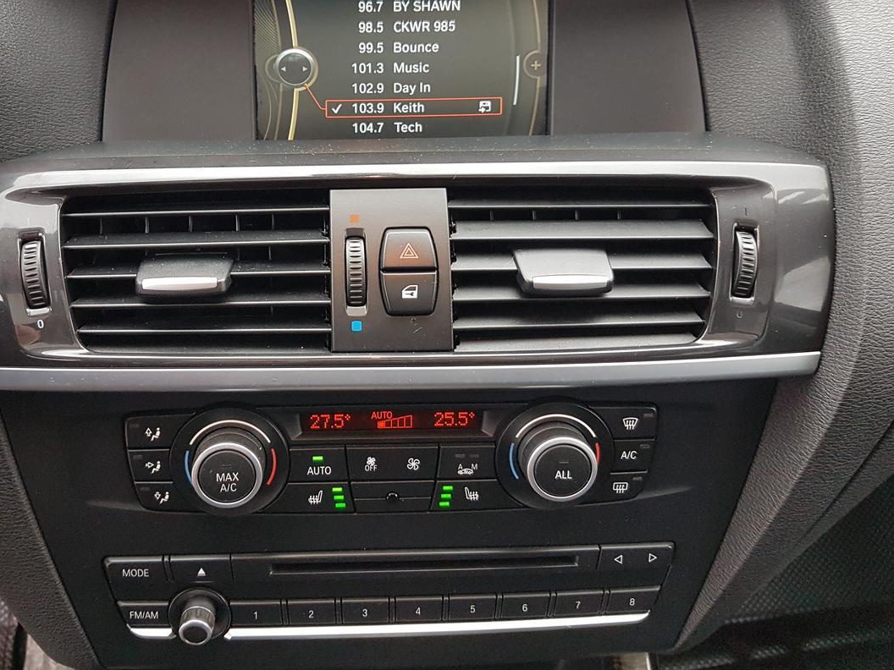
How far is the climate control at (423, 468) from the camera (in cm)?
32.9
